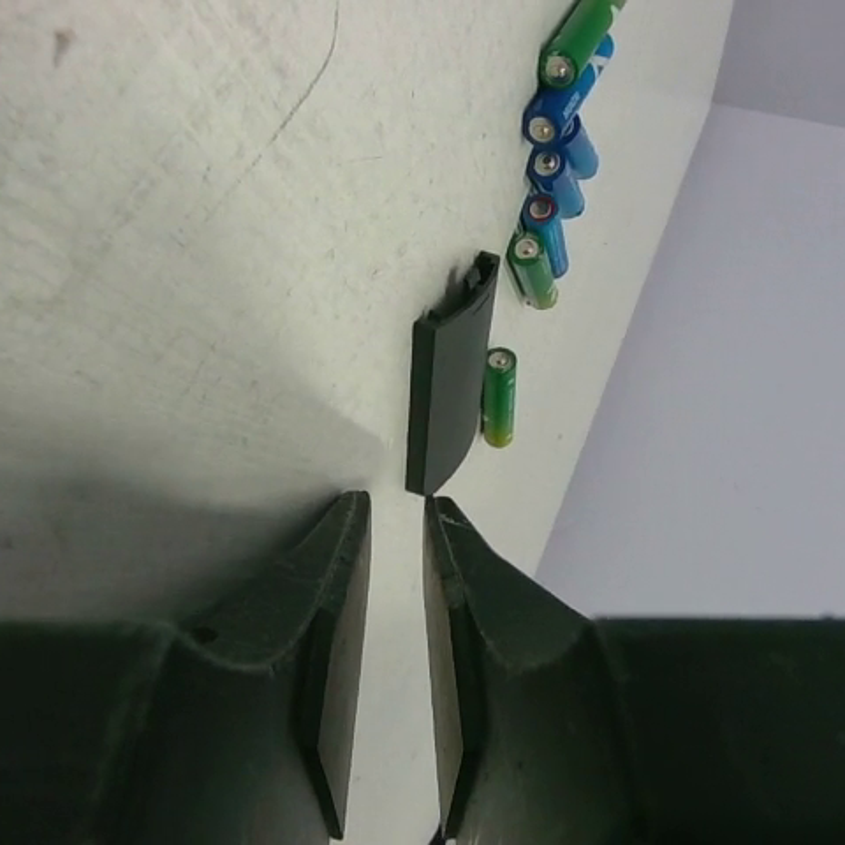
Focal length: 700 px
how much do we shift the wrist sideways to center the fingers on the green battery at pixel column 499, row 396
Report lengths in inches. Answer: 1.3 to the right
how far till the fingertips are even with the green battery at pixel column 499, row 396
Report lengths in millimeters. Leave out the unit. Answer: 64
